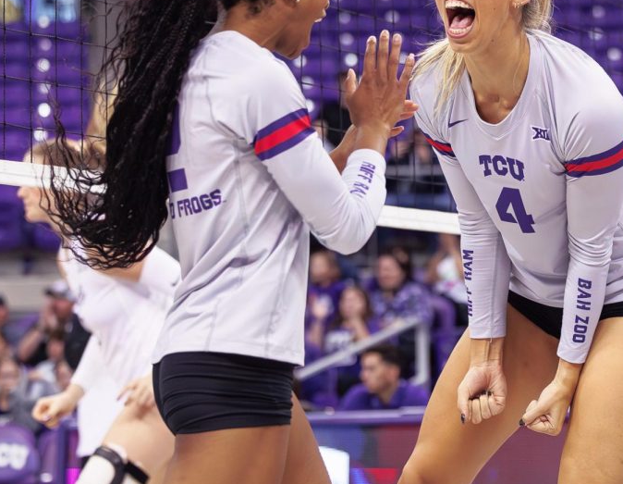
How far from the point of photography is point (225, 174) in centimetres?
305

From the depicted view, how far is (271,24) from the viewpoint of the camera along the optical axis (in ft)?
10.5

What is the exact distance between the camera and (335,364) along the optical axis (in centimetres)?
1063

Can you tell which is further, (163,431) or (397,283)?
(397,283)

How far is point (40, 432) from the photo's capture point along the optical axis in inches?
415

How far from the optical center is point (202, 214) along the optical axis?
3.08 m

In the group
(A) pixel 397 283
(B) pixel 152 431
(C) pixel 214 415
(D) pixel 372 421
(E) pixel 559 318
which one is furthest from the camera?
(A) pixel 397 283

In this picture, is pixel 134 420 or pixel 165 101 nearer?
pixel 165 101

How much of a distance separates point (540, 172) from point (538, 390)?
25.6 inches

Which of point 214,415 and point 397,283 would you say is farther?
point 397,283

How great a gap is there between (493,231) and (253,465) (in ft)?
3.96

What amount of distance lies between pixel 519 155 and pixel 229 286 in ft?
3.20

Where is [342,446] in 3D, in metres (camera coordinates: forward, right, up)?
(8.21, 0.17, -1.13)

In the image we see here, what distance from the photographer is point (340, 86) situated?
12.6ft

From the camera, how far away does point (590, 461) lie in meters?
3.50

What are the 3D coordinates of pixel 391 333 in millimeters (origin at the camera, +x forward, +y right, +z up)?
(10184, 547, -627)

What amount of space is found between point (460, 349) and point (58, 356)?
7.65m

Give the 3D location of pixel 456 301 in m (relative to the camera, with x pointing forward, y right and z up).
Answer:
(11.14, 1.09, -0.44)

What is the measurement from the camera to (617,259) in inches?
148

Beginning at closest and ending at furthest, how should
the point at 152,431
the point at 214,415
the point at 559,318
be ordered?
1. the point at 214,415
2. the point at 559,318
3. the point at 152,431

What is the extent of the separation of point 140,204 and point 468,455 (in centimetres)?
123

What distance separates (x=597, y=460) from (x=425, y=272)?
901 cm

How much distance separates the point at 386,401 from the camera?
903 centimetres
